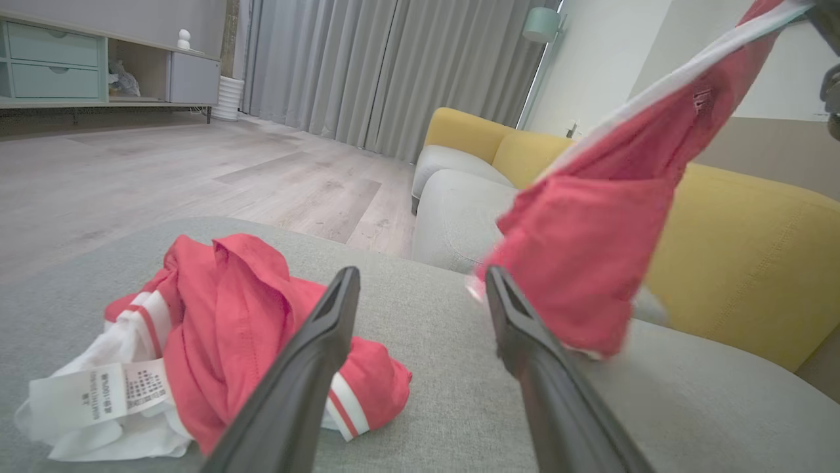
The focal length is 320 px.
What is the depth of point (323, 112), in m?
3.403
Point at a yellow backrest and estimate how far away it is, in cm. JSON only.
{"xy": [745, 265], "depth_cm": 63.7}
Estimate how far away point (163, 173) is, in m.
1.394
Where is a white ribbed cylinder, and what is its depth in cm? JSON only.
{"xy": [226, 110], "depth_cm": 271.1}
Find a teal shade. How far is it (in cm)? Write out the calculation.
Pixel: (543, 18)
Edge pixels: (526, 19), (557, 30)
Size in pixels = √((557 − 526)² + (30 − 19)²) = 33 px
Actual size ≈ 27.8 cm
Depth = focal length × actual size / size in pixels = 320 × 27.8 / 33 = 269.6 cm
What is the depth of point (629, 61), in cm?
172.6
